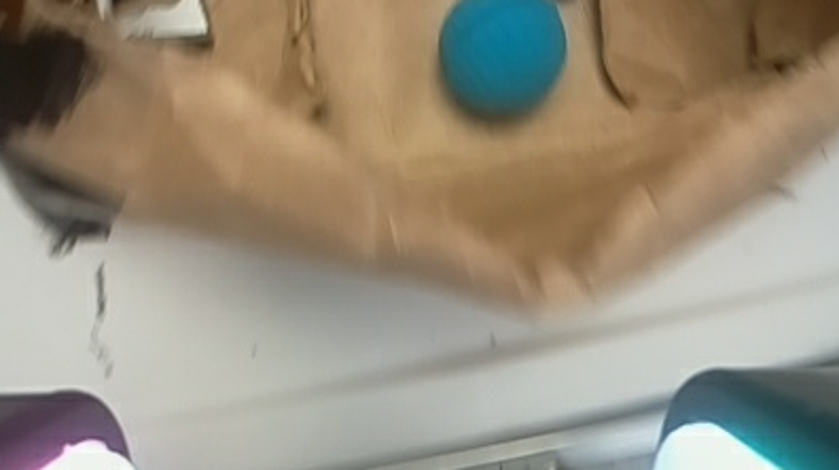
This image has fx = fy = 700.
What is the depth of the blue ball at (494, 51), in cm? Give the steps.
Real size ≈ 4.2 cm
Edge pixels: (440, 61), (564, 40)
Size in the image = √((564 - 440)² + (61 - 40)²) = 126 px
Depth = focal length · real size / size in the image = 700 · 4.2 / 126 = 23.3 cm
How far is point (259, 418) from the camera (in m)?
0.23
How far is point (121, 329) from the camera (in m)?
0.23
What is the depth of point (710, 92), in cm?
24.6
